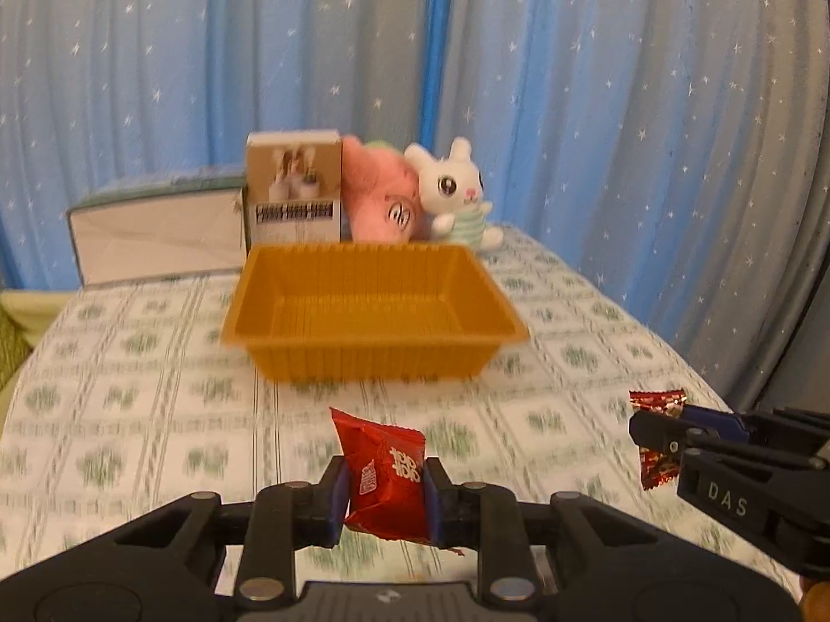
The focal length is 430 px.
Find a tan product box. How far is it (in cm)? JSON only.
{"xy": [291, 169], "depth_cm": 54.4}
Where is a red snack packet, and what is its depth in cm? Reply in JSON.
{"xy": [384, 456], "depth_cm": 14.3}
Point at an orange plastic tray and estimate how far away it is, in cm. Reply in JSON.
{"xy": [323, 311], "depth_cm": 51.1}
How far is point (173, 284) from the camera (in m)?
0.553
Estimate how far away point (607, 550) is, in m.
0.066
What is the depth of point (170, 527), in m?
0.080
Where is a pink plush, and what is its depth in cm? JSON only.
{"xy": [381, 198], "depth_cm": 61.5}
